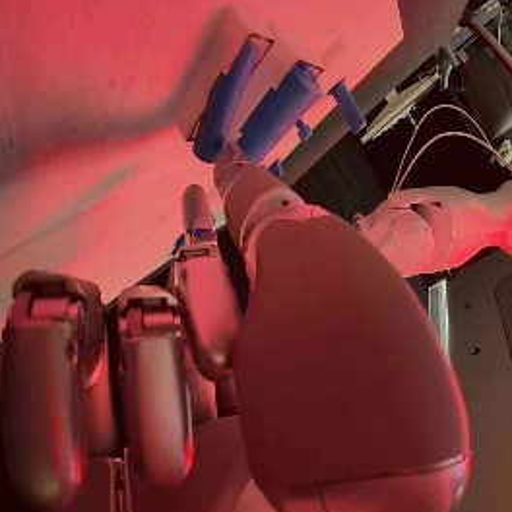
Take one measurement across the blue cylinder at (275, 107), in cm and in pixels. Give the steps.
True size ≈ 1.9 cm
Opposite edges: (265, 98), (292, 123)
Apparent size = √((292 - 265)² + (123 - 98)²) = 37 px
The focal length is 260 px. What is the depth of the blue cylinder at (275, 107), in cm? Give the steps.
Depth = focal length × true size / apparent size = 260 × 1.9 / 37 = 13.4 cm
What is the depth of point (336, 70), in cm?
19.9
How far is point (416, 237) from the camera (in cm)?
34.5
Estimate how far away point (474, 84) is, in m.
0.953
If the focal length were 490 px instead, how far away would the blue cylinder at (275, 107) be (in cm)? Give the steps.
Depth = focal length × true size / apparent size = 490 × 1.9 / 37 = 25.2 cm
